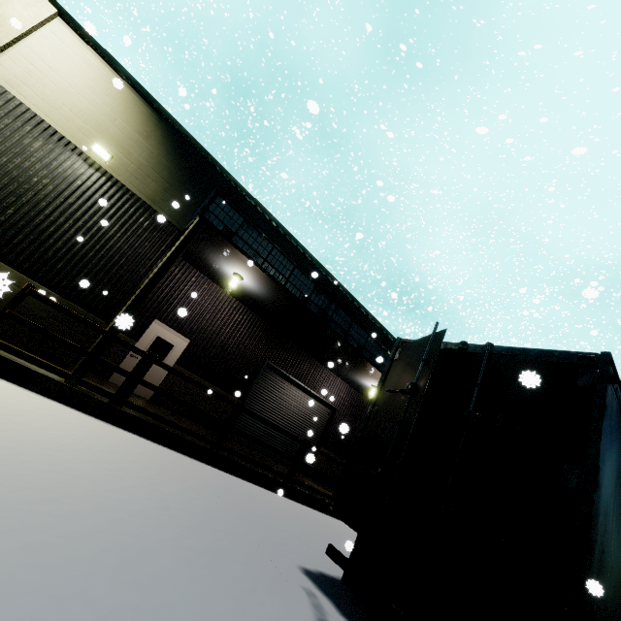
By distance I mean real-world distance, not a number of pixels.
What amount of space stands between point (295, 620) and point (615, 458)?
378cm

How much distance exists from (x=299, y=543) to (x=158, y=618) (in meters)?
3.65

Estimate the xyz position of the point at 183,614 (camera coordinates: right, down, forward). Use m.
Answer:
(-0.90, 2.15, 2.20)

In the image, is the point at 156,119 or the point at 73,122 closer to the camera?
the point at 73,122

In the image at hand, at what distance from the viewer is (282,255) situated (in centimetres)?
1225

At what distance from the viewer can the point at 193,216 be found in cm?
1016

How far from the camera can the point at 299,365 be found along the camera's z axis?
48.5ft

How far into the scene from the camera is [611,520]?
329 cm

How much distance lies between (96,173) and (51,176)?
100 cm

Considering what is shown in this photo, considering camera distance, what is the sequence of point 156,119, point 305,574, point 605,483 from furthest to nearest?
1. point 156,119
2. point 305,574
3. point 605,483

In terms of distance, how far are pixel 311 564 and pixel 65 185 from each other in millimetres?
10194

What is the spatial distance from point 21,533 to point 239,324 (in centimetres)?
1103

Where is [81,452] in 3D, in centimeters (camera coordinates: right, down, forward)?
(-293, 182, 398)

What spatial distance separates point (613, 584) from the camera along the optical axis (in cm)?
331

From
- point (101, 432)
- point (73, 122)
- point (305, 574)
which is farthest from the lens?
point (73, 122)

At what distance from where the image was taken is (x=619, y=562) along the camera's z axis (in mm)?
3525

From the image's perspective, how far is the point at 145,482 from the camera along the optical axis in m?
4.12

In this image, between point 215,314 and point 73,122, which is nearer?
point 73,122

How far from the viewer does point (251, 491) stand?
6887 mm

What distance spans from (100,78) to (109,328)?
285 inches

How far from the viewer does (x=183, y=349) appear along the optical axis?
1180 centimetres

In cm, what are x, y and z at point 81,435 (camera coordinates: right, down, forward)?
(-339, 185, 461)

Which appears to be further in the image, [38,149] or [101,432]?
[38,149]
